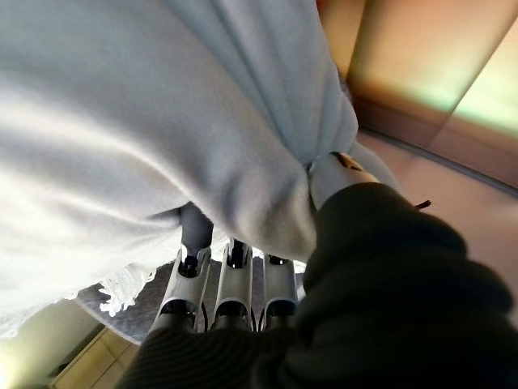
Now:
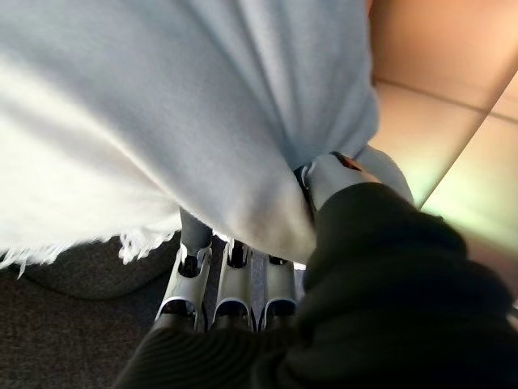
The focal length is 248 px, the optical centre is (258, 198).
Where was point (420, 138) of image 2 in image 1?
[453, 32]
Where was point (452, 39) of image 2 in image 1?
out of view
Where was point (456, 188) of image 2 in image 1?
[491, 84]
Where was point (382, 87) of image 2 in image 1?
out of view
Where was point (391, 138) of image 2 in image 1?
[421, 36]
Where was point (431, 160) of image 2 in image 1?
[465, 55]
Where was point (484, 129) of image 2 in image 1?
out of view
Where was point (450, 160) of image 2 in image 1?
[485, 53]
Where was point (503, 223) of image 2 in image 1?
out of view
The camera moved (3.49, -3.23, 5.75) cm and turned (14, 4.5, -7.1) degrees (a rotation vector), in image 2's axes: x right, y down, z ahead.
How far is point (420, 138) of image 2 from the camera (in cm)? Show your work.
In image 1: (453, 32)
Lens distortion: small
With the camera's turn undone = (453, 32) rotated by (-14, -4.5, 7.1) degrees = (418, 134)
Disparity in y = 134 - 138 = -4 px, too small to triangulate
Estimated depth ≈ 87.7 cm
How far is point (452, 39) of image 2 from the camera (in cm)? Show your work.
In image 1: out of view, so can't triangulate
Estimated depth ≈ 70.0 cm
